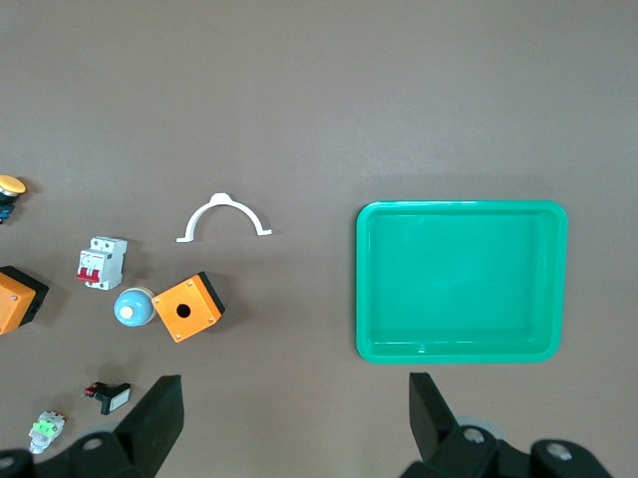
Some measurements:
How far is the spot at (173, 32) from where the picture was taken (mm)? 594
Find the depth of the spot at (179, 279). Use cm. 63.9
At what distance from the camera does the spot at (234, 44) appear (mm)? 596
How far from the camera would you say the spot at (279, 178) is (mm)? 619
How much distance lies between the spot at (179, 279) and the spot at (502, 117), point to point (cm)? 58.4
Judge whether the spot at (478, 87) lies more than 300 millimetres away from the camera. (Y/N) Y
